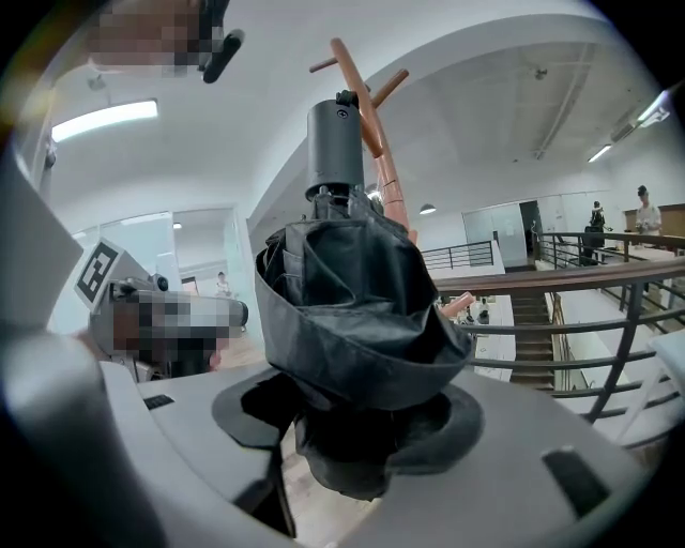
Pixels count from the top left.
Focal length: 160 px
> How far from the camera would you say the spot at (222, 204) is? (in cm)
197 centimetres
> The spot at (227, 194) or the spot at (282, 174): which one is nearer the camera?
the spot at (282, 174)
> How far is the spot at (470, 284) from where the picture was taken? (in cm)
61 centimetres
> How much distance separates the camera from the spot at (440, 253)? (in cm)
538 centimetres
> Distance, the spot at (222, 204) to the spot at (440, 253)? (in cm)
631 centimetres
> Based on this photo, what's the distance between the spot at (255, 183) and the spot at (227, 194)? (in cm)
58 centimetres
> Could you tell me how far apart the spot at (215, 200) and the spot at (282, 174) really are? (in cm)
136 centimetres
